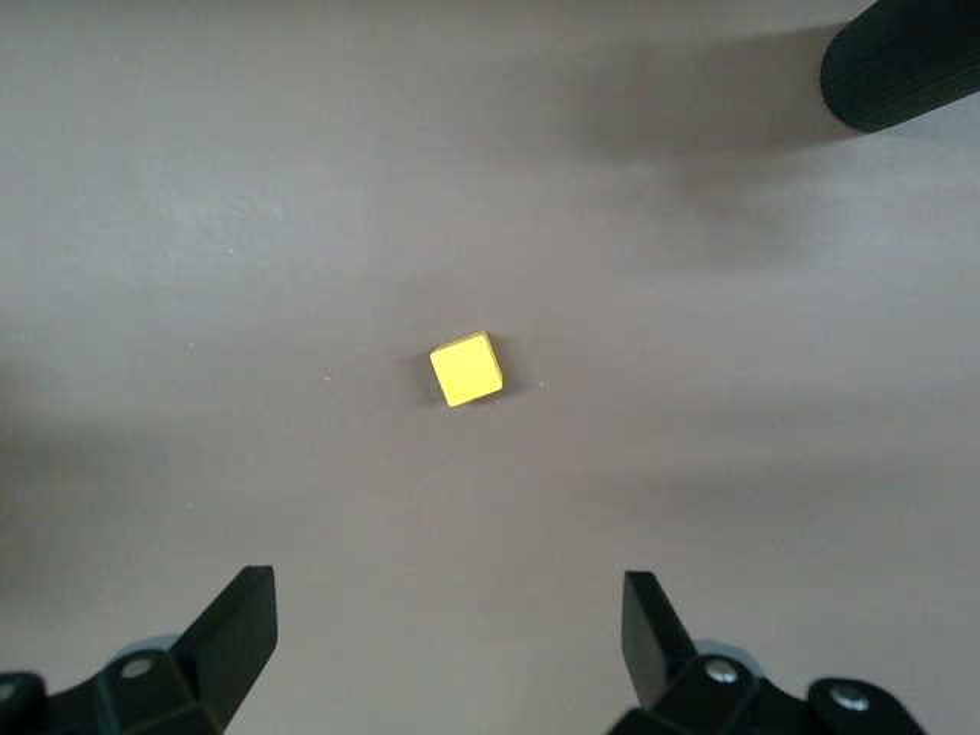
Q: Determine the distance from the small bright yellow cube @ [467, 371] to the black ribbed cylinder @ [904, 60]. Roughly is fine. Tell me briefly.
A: Around 38 cm.
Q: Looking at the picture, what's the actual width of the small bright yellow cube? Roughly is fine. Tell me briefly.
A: Probably around 5 cm.
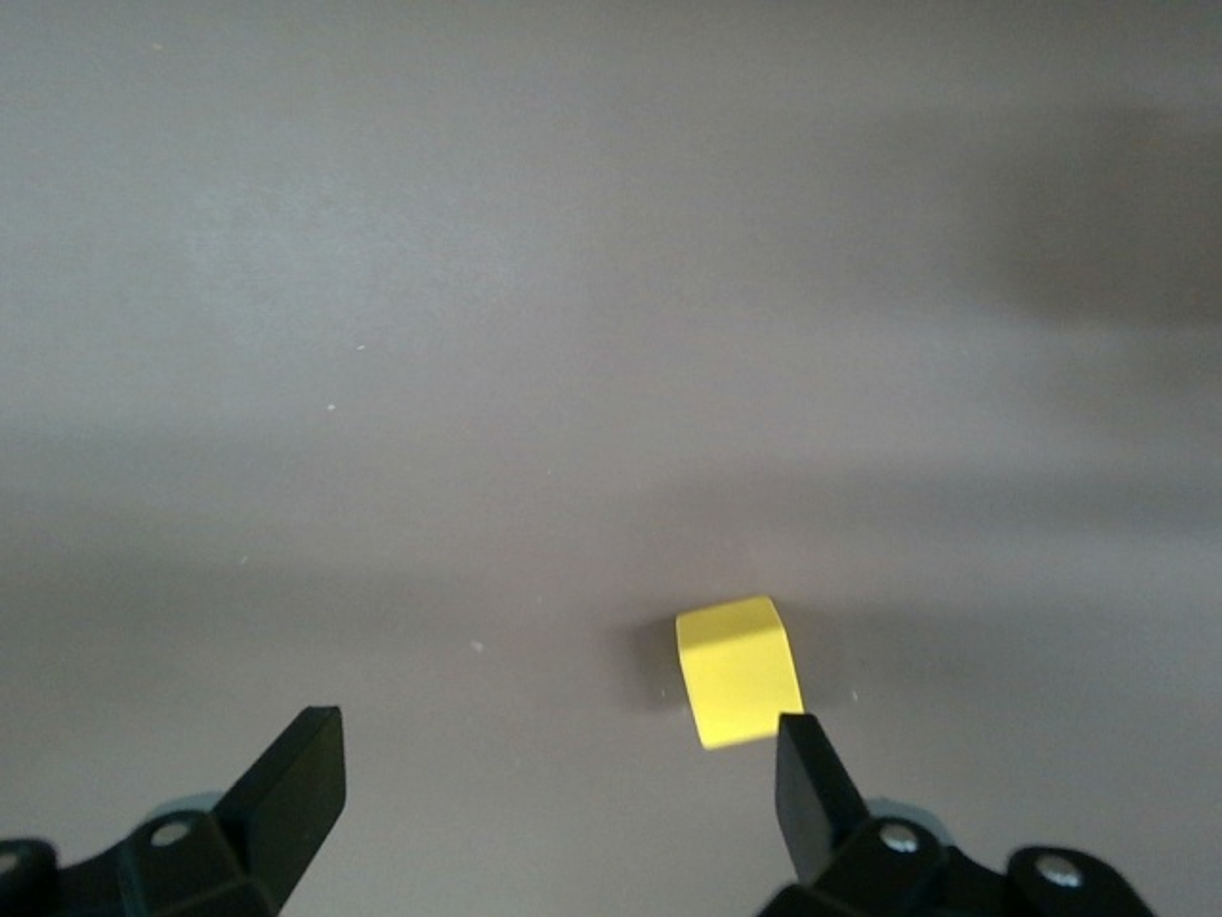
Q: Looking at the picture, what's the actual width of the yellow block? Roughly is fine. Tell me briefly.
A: Probably around 5 cm.
